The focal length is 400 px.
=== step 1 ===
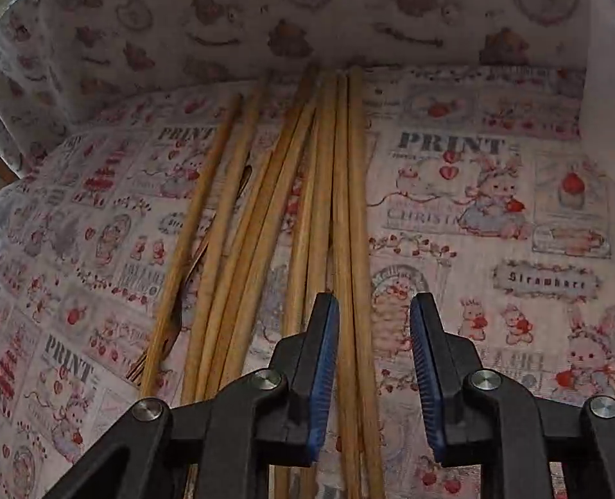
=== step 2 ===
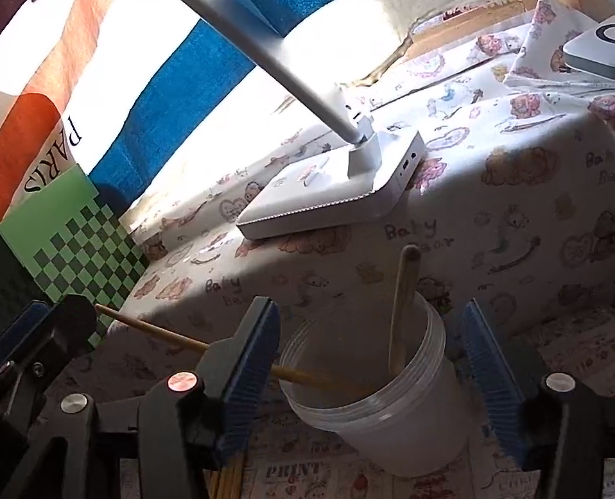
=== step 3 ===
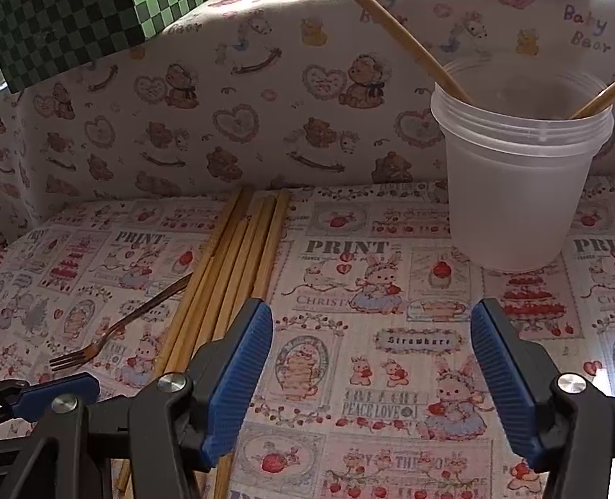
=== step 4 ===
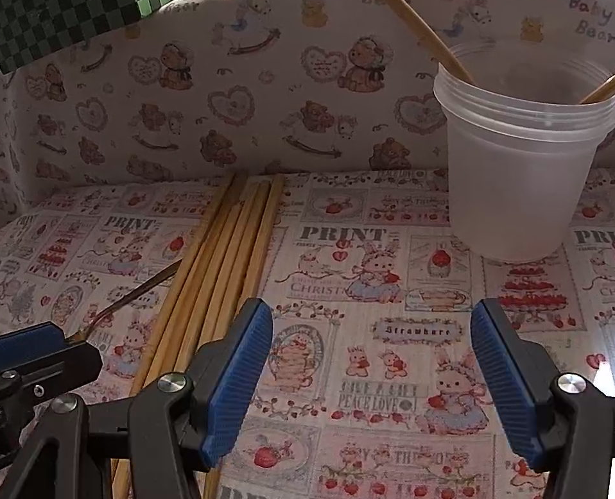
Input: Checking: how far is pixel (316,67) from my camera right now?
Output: Roughly 9.0 inches.
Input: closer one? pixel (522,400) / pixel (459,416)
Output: Pixel (522,400).
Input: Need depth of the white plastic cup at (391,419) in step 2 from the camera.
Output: Roughly 7.0 inches.
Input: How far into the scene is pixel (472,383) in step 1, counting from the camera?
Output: Roughly 2.9 inches.
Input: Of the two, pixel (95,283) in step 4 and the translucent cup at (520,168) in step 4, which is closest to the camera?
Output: The translucent cup at (520,168) in step 4.
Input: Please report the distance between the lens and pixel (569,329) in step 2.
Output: Roughly 9.0 inches.
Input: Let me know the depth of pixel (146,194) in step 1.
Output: Roughly 9.4 inches.
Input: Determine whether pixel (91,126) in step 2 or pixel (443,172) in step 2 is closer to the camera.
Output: Pixel (443,172) in step 2.
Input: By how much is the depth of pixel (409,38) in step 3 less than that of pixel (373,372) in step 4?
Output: 1.2 inches.
